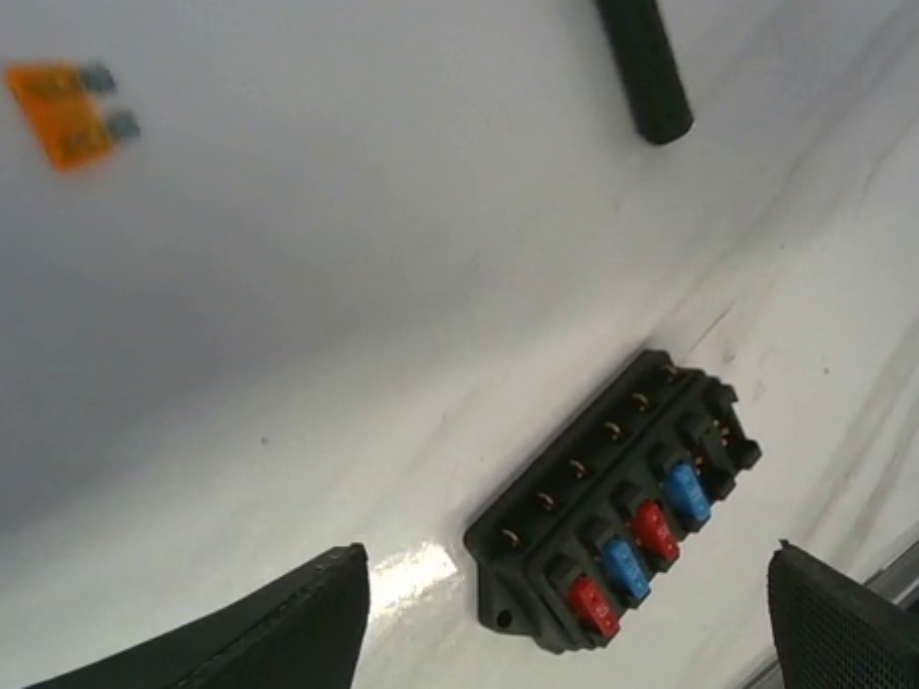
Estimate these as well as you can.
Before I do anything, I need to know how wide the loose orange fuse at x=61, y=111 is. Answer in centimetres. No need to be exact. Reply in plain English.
A gripper closing on the loose orange fuse at x=61, y=111 needs an opening of about 2 cm.

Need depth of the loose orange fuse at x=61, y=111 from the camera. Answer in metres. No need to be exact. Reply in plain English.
The depth of the loose orange fuse at x=61, y=111 is 0.16 m.

